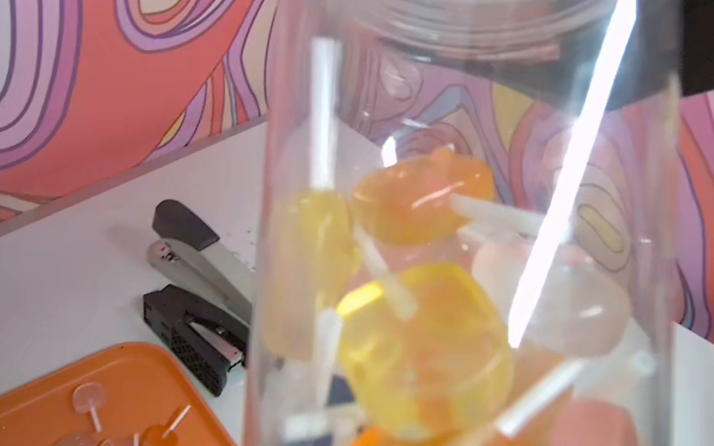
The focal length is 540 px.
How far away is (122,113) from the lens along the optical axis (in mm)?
641

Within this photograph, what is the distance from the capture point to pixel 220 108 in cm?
76.7

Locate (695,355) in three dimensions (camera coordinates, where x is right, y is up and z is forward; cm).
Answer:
(40.2, -14.7, 59.9)

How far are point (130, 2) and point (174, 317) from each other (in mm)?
327

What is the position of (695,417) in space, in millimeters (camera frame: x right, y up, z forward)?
(355, -190, 529)

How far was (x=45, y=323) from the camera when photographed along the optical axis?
1.552ft

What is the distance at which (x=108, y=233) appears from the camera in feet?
1.856

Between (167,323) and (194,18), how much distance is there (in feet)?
1.208

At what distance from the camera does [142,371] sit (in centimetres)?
45.1

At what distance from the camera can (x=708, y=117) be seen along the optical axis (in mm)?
587

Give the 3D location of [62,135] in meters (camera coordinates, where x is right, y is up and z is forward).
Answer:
(-0.302, 0.085, 0.591)

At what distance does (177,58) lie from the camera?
2.205 ft

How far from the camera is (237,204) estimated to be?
0.644 metres

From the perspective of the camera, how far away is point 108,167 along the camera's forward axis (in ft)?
2.142
